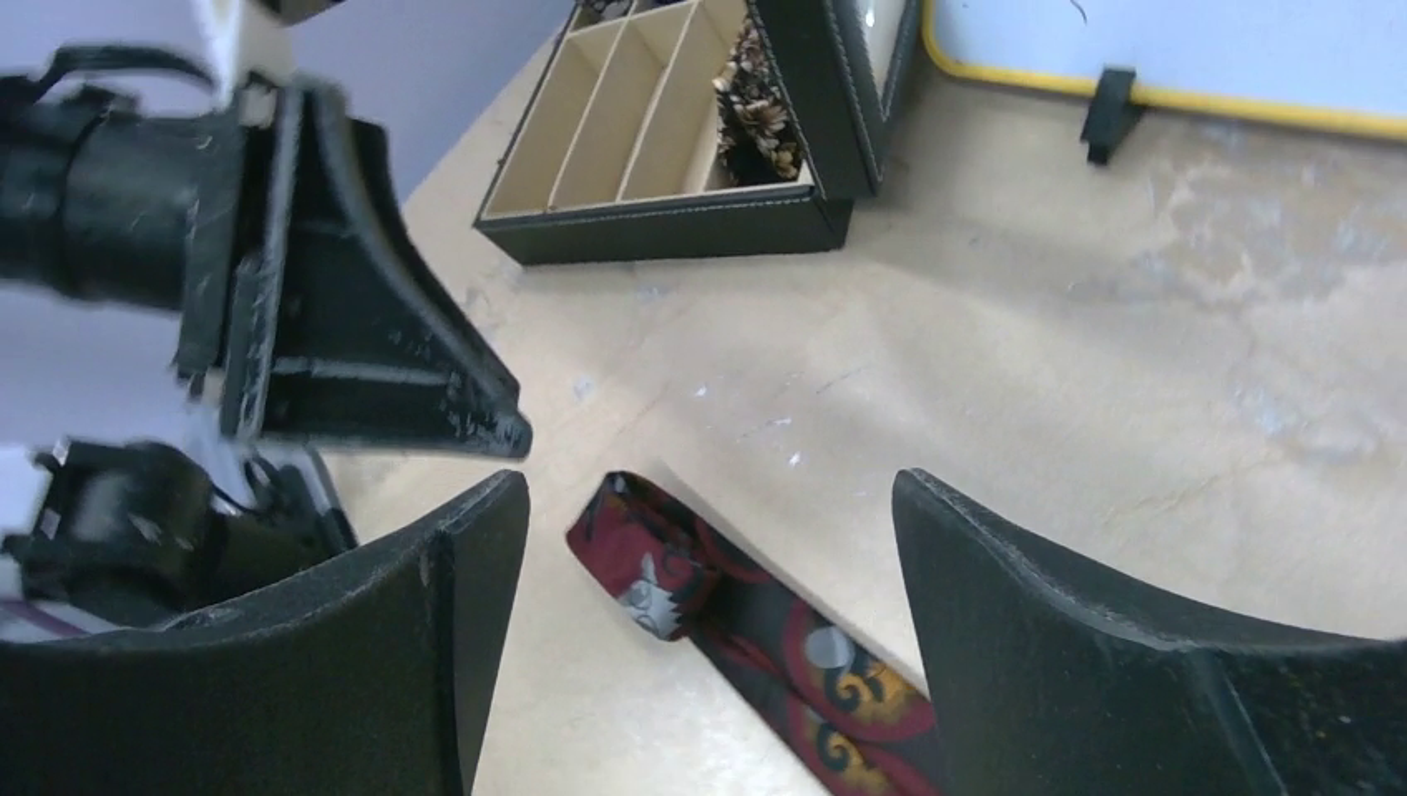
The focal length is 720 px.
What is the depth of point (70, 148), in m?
0.19
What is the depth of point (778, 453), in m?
0.35
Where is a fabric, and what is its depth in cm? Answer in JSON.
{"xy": [837, 703], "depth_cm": 27.4}
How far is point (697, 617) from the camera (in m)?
0.32
